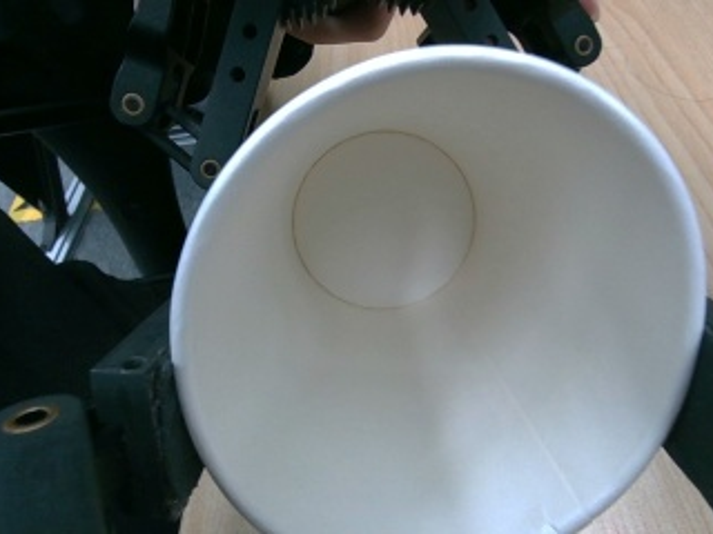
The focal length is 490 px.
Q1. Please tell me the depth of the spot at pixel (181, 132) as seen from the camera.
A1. 0.126 m

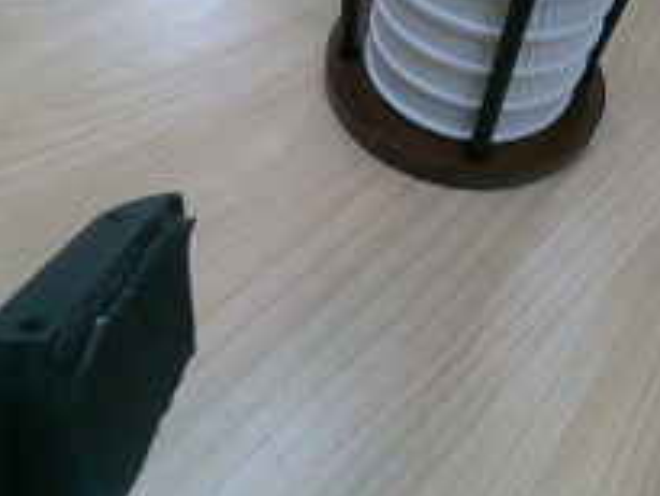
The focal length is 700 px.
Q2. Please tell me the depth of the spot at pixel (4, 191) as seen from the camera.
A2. 0.226 m

